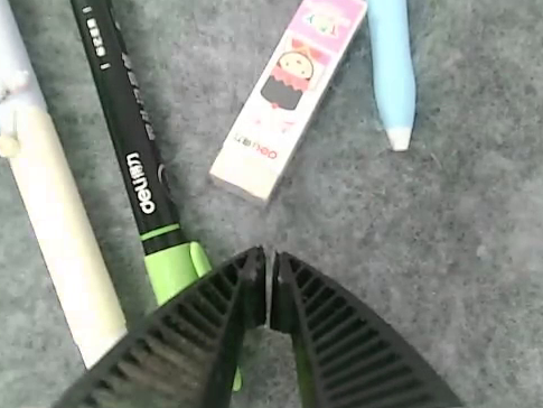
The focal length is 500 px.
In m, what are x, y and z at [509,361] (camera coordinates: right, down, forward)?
(0.067, 0.045, 0.141)

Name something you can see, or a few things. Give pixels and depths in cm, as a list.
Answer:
- highlighter (123, 139): 12.8 cm

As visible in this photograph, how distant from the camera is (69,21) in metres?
0.139

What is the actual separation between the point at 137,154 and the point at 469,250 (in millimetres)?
94

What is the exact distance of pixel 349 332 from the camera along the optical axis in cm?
10.0

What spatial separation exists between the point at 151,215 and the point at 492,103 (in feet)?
0.332

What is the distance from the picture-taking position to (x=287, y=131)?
125mm

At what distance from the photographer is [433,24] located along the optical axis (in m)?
0.144

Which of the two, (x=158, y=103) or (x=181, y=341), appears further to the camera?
(x=158, y=103)

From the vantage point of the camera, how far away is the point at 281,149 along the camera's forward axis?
125 millimetres

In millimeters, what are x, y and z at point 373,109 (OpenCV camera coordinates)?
(29, -27, 141)

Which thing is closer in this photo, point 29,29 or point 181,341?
point 181,341

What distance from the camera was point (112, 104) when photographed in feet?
0.421

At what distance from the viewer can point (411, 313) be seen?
139 mm

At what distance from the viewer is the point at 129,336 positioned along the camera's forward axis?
0.314 feet

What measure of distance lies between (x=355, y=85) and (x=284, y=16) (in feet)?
0.093

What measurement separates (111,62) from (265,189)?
0.050 m
